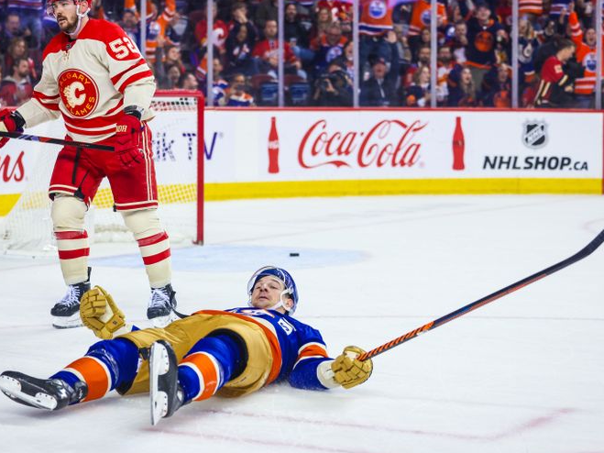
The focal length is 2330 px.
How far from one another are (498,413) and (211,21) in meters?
16.3

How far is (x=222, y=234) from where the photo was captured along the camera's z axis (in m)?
16.5

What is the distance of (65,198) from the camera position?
917cm

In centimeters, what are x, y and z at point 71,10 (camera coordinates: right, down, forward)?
(-89, -84, 904)

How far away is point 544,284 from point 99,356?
5660mm

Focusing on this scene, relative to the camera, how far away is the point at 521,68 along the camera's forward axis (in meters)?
24.8

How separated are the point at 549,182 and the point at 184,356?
17.8 meters

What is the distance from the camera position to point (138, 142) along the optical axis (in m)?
9.28

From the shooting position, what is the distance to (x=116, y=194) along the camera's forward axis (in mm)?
9306

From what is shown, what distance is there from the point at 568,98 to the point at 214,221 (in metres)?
7.07

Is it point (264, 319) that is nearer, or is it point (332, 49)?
point (264, 319)

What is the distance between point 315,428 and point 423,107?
17980 mm

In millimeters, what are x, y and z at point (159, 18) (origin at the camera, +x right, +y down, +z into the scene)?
(-1341, -1947, 21875)

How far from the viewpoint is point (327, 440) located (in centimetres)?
580

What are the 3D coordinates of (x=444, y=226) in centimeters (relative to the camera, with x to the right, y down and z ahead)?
(108, 0, 1762)

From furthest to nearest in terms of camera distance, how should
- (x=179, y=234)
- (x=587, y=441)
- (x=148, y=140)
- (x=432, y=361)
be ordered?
1. (x=179, y=234)
2. (x=148, y=140)
3. (x=432, y=361)
4. (x=587, y=441)

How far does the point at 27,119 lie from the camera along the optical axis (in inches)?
372

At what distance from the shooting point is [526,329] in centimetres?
909

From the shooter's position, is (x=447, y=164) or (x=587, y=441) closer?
(x=587, y=441)

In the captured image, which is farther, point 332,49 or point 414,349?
point 332,49

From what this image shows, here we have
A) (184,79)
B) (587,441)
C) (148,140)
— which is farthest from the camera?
(184,79)

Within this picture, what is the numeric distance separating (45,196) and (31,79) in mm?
5685

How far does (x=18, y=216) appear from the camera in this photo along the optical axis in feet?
45.7
